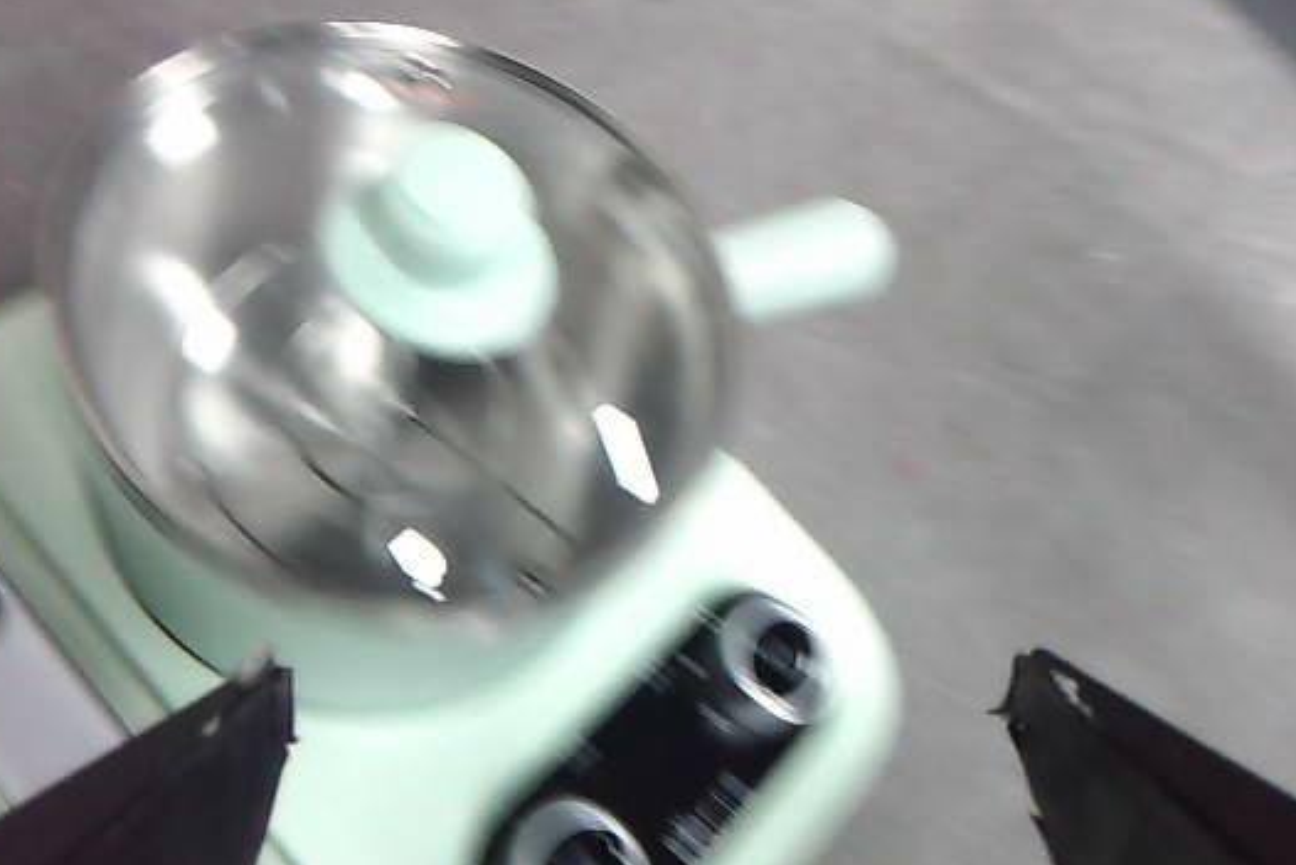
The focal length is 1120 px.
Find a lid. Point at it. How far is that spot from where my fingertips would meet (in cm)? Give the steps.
Where the fingertips would meet: at (663, 691), depth ~ 12.3 cm
Lid: at (392, 316), depth ~ 23.7 cm
Ahead = object depth - fingertip depth = 23.7 - 12.3 = 11.4 cm
Right of the fingertips ~ -5.6 cm
Down from the fingertips ~ -5.2 cm
Straight-line distance = sqrt(ahead**2 + right**2 + down**2) = sqrt(11.4**2 + (-5.6)**2 + (-5.2)**2) = 13.7 cm
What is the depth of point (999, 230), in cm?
55.7
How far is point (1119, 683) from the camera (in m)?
0.457
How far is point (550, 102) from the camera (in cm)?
30.6
